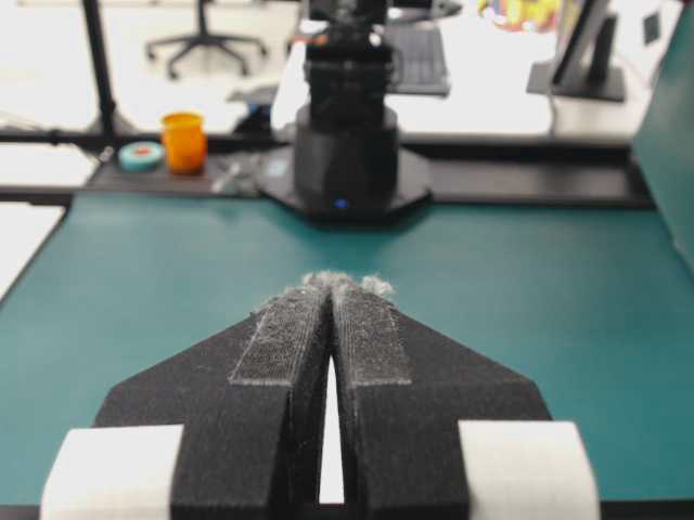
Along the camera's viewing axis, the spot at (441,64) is 145.2 cm out.
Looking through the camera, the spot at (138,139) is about 103.0 cm away.
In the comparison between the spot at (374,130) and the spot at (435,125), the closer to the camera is the spot at (374,130).
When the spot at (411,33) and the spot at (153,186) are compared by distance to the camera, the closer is the spot at (153,186).
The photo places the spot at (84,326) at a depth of 63.1 cm.
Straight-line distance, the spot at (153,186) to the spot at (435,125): 47.3 cm.
